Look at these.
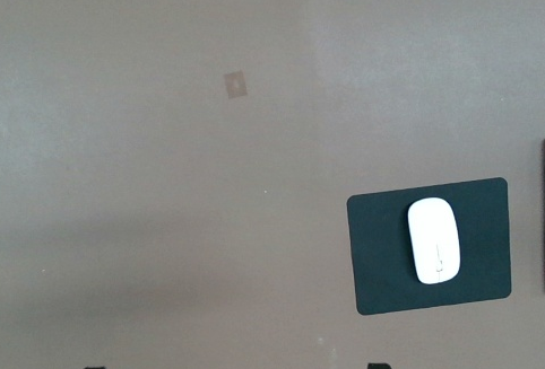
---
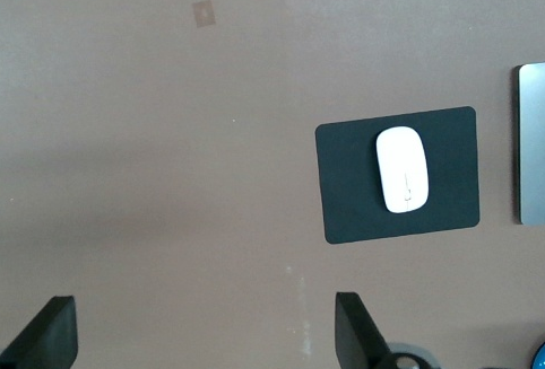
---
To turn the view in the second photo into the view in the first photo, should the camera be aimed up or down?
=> Up.
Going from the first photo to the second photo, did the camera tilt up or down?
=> Down.
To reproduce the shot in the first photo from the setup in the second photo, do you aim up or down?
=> Up.
